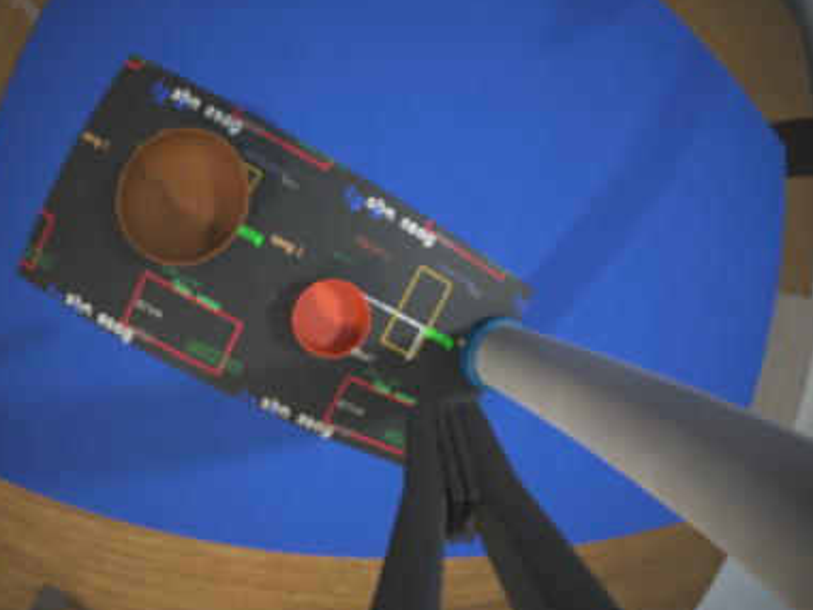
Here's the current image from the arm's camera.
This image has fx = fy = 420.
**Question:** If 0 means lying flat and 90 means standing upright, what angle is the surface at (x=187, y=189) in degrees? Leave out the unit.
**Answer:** 0

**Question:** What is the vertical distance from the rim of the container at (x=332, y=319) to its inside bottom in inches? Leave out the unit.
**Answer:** 1.2

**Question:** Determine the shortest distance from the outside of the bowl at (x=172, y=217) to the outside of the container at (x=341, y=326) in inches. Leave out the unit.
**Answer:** 3.1

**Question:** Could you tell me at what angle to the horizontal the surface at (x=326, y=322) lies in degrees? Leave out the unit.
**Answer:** 0

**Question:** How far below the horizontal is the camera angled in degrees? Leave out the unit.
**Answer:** 69

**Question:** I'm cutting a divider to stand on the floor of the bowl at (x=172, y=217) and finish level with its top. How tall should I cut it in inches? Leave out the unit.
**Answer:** 1.7

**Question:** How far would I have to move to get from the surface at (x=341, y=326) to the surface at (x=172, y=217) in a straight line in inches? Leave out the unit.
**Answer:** 7.8

